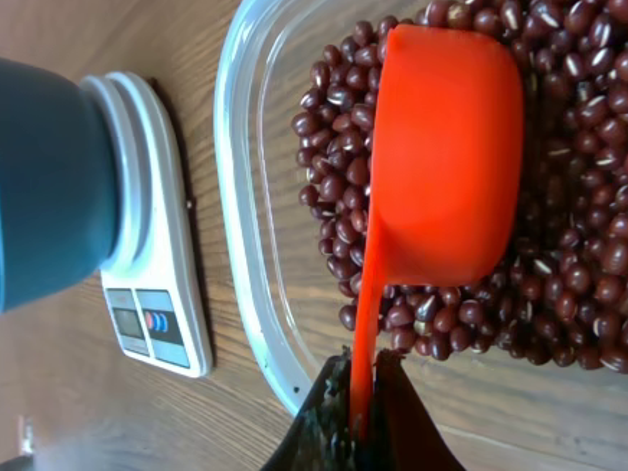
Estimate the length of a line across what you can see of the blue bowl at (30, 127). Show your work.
True size ≈ 13.9 cm
Edges: (23, 64), (57, 291)
Size in the image = sqrt((57 - 23)^2 + (291 - 64)^2) = 230 px
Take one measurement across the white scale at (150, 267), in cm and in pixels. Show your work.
True size ≈ 21.3 cm
Edges: (118, 73), (164, 367)
Size in the image = sqrt((164 - 118)^2 + (367 - 73)^2) = 298 px
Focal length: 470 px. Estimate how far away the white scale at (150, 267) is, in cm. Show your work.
Distance = focal length * true size / size in the image = 470 * 21.3 / 298 = 33.6 cm
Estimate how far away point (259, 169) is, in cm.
25.5
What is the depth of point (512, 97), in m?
0.097
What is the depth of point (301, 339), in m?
0.242
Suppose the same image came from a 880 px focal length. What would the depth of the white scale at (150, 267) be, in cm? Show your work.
Distance = focal length * true size / size in the image = 880 * 21.3 / 298 = 62.9 cm
